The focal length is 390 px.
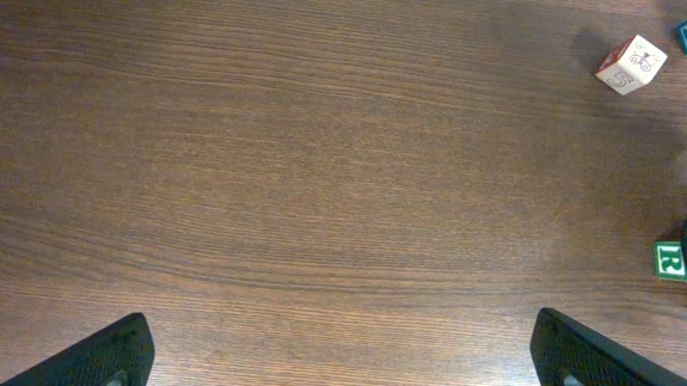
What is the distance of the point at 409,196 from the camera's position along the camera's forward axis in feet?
1.06

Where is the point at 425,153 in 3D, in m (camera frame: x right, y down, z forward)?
(0.069, -0.033, 0.327)

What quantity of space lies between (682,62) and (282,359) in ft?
1.43

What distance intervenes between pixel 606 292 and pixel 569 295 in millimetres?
33

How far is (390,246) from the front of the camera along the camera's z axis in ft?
1.04

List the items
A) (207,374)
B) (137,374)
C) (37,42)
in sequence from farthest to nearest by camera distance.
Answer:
(37,42) > (207,374) > (137,374)

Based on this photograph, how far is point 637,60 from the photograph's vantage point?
31.1 cm

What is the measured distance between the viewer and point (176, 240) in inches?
12.18

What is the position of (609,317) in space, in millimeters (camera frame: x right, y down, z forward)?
(222, 104, 318)

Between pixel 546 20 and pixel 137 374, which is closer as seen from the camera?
pixel 137 374

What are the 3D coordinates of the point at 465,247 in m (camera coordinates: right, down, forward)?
(0.101, 0.045, 0.319)

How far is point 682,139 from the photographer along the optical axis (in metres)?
0.34

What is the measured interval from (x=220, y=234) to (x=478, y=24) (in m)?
0.29

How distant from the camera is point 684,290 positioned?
32.3cm

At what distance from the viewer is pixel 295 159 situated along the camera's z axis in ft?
1.05

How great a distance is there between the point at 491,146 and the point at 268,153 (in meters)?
0.19

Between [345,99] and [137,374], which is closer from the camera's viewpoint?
[137,374]

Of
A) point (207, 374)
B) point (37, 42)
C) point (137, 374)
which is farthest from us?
point (37, 42)

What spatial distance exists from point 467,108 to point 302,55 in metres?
0.15

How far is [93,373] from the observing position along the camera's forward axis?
0.243 feet

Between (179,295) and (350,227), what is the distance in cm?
14.5

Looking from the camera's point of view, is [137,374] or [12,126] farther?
[12,126]

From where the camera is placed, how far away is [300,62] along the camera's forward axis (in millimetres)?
331
